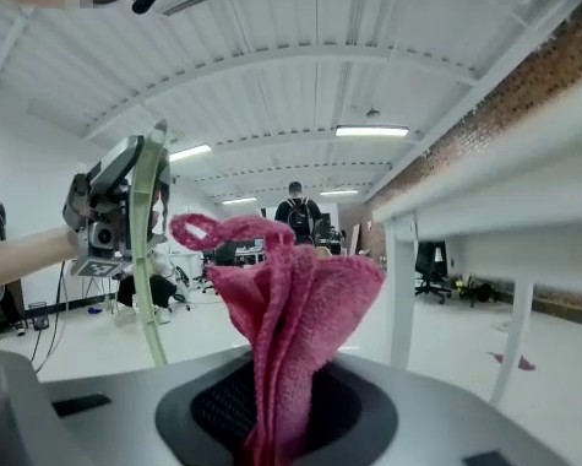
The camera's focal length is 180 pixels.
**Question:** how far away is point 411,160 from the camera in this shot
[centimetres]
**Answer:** about 353.0cm

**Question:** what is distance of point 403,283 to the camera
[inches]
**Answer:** about 14.9in

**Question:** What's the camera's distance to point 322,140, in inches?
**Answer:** about 131.3in

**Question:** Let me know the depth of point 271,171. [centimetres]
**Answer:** about 491.6cm

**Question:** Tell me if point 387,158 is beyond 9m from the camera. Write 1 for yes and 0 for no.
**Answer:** 0

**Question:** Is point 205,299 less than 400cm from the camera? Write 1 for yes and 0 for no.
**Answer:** 1

